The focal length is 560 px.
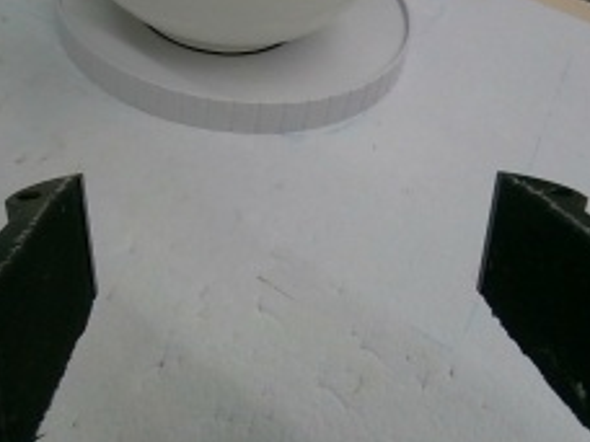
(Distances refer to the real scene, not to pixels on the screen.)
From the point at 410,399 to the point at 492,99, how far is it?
6.36 inches

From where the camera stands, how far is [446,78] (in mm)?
274

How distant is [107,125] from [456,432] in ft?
0.53

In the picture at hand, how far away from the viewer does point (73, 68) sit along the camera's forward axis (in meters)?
0.23

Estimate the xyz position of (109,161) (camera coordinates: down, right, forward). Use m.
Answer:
(-0.022, -0.068, 0.202)

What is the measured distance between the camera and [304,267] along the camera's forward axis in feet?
0.61

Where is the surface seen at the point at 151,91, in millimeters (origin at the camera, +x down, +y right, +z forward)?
(-50, -56, 217)

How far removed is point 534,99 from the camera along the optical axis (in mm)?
276

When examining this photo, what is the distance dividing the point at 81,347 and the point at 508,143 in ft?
0.63

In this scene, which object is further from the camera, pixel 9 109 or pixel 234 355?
pixel 9 109

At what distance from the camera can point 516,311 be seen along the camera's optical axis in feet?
0.35

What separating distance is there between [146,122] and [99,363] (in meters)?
0.10

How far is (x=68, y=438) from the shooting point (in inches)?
5.43

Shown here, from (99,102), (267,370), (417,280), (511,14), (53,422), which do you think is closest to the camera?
(53,422)

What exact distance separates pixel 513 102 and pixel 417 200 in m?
0.09

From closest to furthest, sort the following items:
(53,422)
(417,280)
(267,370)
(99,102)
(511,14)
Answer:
(53,422) < (267,370) < (417,280) < (99,102) < (511,14)

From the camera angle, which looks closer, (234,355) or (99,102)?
(234,355)

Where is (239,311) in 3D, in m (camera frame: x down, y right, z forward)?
(0.028, -0.017, 0.172)

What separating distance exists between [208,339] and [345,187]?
0.08 meters

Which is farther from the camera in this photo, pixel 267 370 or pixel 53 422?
pixel 267 370

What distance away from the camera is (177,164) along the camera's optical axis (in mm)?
207

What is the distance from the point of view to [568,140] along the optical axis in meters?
0.26

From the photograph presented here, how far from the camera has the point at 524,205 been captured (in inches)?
4.05
